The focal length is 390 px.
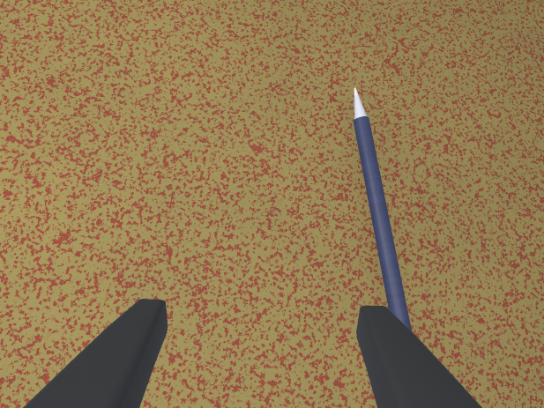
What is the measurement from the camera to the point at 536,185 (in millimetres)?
205

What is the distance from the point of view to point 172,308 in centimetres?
16.2

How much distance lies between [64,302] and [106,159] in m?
0.06

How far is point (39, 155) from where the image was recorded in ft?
0.56

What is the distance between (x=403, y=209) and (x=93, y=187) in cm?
14.5

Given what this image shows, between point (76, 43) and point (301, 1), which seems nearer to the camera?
point (76, 43)

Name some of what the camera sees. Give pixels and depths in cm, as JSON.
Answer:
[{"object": "pen", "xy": [379, 215], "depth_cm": 17.9}]

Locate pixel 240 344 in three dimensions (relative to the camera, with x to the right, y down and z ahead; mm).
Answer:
(-13, 59, 162)

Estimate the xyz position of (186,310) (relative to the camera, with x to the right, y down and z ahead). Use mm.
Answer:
(-36, 45, 163)

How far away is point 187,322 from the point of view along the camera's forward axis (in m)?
0.16

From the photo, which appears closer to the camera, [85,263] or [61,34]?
[85,263]

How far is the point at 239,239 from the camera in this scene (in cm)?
17.4

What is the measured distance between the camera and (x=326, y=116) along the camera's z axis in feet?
0.65

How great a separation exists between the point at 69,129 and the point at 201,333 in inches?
4.31

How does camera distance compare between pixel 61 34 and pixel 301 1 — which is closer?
pixel 61 34

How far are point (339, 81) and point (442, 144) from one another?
63 millimetres

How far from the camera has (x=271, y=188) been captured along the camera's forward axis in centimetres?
18.3

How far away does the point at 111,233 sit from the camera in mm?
166
